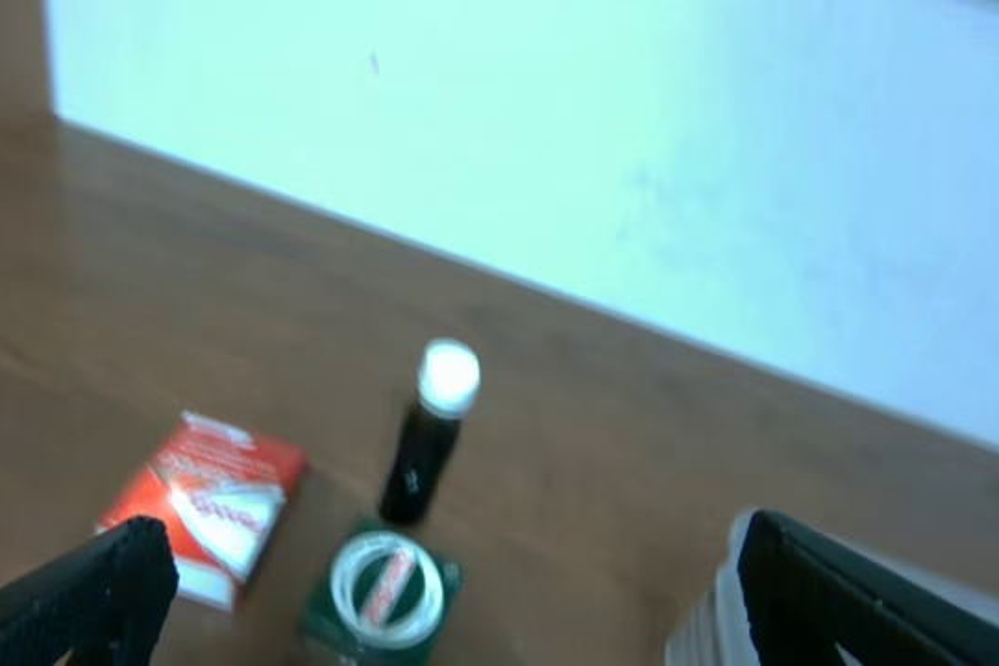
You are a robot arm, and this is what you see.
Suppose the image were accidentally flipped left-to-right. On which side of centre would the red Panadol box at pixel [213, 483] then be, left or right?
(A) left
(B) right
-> B
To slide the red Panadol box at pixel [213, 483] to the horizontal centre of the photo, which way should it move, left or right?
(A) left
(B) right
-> B
